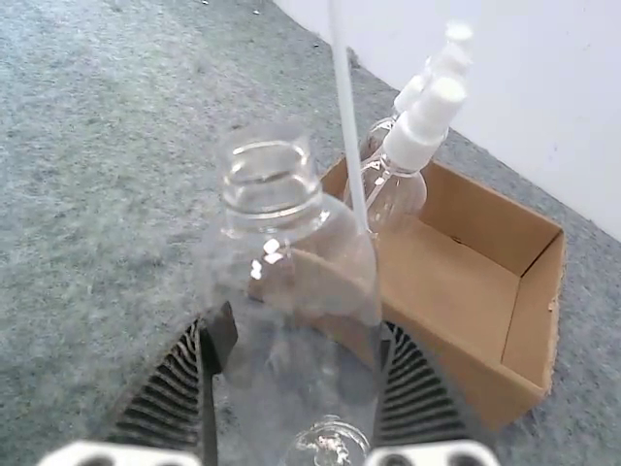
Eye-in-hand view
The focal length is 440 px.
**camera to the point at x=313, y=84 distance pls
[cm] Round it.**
That's 50cm.

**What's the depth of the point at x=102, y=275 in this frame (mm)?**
Close to 246mm.

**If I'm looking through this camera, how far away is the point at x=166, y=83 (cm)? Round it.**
About 41cm from the camera.

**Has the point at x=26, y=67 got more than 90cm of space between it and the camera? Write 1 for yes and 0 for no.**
0

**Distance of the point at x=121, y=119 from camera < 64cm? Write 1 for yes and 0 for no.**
1

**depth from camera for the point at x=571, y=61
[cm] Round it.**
Around 41cm.

